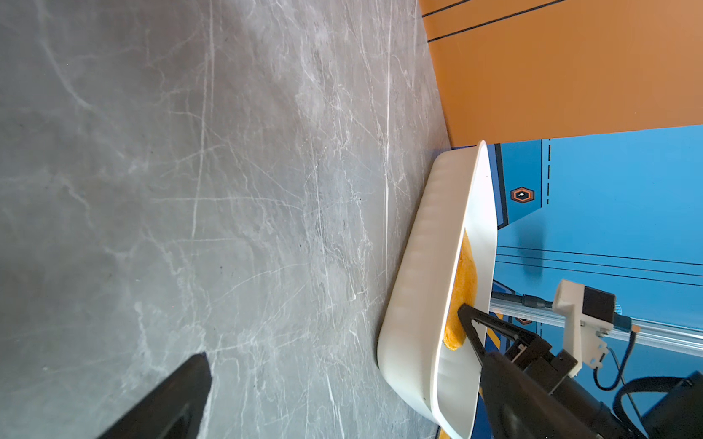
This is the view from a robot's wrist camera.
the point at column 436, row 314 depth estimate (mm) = 280
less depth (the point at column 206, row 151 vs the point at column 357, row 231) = point at column 206, row 151
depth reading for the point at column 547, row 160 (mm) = 520
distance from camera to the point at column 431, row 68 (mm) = 433
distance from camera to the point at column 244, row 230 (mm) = 172
